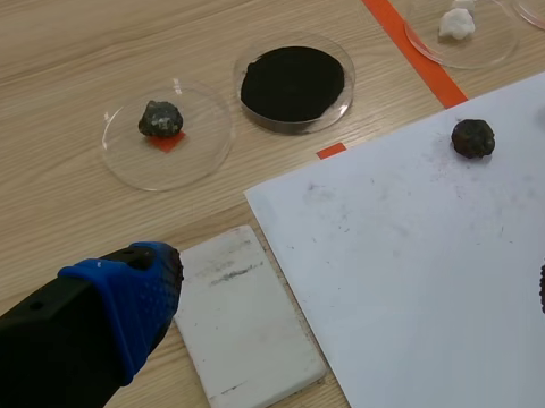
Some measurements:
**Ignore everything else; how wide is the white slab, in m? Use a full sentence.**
The white slab is approximately 0.064 m in width.

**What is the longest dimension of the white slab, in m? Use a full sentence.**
The physical length of the white slab comes to roughly 0.104 m.

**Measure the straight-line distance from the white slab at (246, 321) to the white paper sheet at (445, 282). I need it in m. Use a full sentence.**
A straight line from the white slab to the white paper sheet would be 0.121 m long.

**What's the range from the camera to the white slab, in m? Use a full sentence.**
The white slab sits 0.251 m from the camera.

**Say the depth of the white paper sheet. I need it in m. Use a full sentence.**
In this image, the depth of the white paper sheet is roughly 0.271 m.

